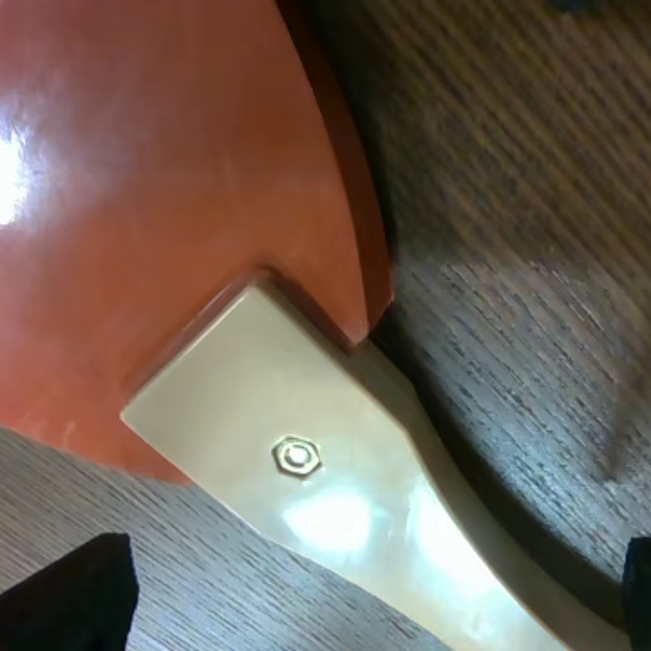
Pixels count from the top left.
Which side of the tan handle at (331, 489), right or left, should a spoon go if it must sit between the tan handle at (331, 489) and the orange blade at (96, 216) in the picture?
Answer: left
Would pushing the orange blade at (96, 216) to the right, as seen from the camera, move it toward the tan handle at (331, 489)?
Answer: yes
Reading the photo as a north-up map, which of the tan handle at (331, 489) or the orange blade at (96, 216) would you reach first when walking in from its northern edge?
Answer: the orange blade
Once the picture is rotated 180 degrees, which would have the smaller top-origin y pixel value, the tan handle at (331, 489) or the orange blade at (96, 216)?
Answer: the tan handle
